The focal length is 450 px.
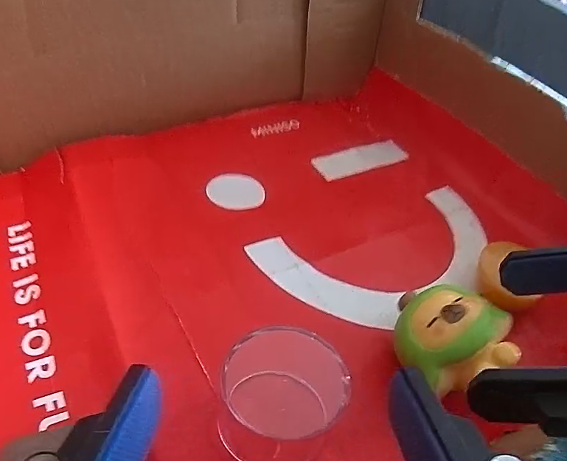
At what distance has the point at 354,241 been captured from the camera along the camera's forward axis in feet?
0.741

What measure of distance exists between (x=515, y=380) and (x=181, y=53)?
0.246 metres

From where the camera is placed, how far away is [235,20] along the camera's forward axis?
10.26 inches

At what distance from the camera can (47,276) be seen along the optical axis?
7.44 inches

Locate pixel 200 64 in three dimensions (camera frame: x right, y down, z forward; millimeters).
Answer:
(-51, -105, 270)

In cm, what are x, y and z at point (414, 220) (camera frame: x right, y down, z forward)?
(7.2, -0.6, 24.5)

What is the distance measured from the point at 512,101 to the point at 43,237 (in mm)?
269

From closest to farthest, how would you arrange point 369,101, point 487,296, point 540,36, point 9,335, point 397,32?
point 9,335 → point 487,296 → point 397,32 → point 369,101 → point 540,36

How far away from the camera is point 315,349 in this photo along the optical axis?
0.136 m

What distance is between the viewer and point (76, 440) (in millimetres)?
80

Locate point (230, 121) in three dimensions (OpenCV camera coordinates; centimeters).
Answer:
(-3.5, -7.4, 30.0)

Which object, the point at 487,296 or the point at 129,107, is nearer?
the point at 487,296

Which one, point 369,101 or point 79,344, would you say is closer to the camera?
point 79,344

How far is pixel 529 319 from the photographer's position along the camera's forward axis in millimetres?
193

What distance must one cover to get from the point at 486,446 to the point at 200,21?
25.8cm

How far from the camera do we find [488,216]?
0.251 metres

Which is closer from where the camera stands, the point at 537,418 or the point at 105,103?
the point at 537,418

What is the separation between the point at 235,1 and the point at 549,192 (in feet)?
0.714

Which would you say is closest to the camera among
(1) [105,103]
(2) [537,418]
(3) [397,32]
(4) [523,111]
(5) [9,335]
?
(2) [537,418]

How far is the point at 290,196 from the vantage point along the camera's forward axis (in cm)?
25.1

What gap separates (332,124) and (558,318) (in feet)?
0.636

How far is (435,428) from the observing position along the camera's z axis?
3.33 inches
